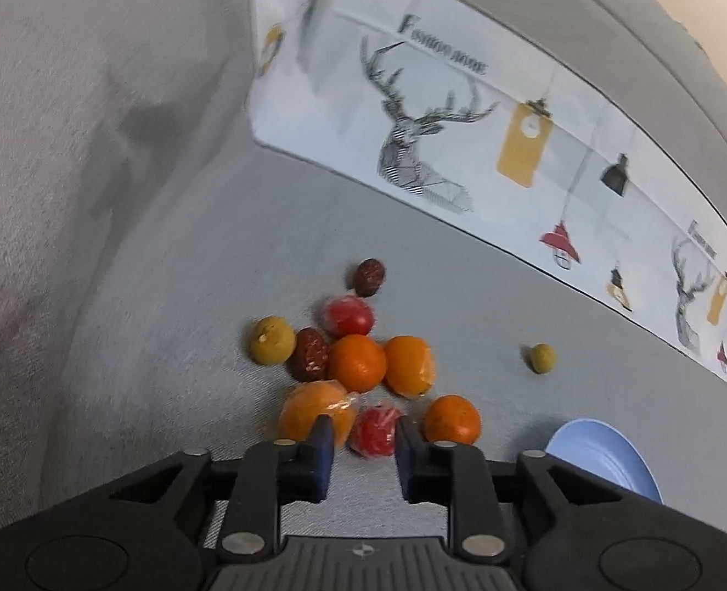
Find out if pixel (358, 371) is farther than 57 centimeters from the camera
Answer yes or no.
no

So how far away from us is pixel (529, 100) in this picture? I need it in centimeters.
48.5 centimeters

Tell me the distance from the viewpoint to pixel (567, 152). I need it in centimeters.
51.3 centimeters

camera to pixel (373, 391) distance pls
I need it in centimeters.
25.9 centimeters

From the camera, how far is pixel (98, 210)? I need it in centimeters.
15.1 centimeters

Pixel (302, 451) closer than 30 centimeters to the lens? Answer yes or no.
yes

